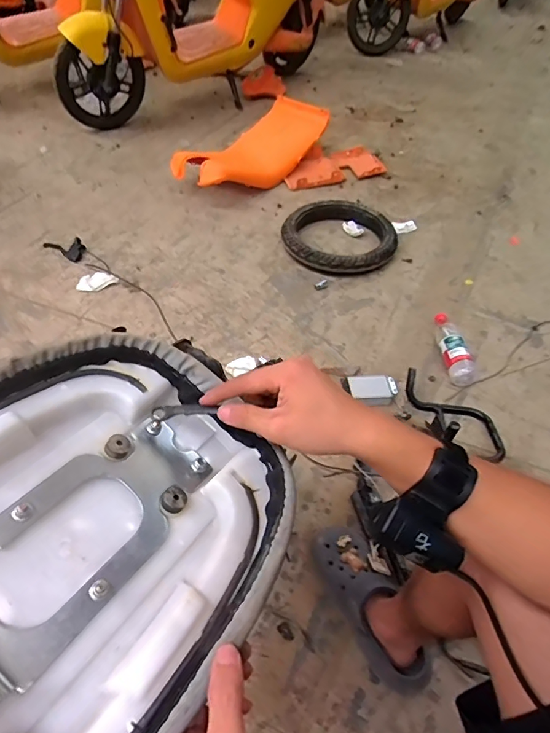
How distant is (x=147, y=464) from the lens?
384 millimetres

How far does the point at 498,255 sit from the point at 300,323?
65.3 centimetres

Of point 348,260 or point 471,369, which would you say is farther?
point 348,260

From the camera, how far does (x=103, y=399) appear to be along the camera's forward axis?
390 mm

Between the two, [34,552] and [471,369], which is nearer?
[34,552]

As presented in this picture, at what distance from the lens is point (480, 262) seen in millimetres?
1316

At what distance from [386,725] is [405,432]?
587mm

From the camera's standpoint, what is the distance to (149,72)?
196.4cm

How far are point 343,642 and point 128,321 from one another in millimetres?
896

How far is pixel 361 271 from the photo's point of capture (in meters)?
1.325

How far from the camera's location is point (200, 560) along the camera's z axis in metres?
0.353

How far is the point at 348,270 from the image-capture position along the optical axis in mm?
1296

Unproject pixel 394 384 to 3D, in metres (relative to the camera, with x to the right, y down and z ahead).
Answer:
(0.286, 0.043, 1.053)

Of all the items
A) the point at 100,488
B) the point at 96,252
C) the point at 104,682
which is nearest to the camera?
the point at 104,682

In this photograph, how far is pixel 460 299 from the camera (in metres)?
1.264

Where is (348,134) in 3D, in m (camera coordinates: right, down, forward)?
(0.287, -0.906, 1.733)

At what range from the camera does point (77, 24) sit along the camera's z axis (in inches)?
58.37

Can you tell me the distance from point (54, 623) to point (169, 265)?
115.9cm

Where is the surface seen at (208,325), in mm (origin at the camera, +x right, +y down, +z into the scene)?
(-183, -111, 1196)

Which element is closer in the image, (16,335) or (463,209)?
(16,335)

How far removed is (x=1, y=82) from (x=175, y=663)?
252.5cm

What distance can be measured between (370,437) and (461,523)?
0.099 metres

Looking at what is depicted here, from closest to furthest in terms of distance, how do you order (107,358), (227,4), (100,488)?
(100,488) → (107,358) → (227,4)
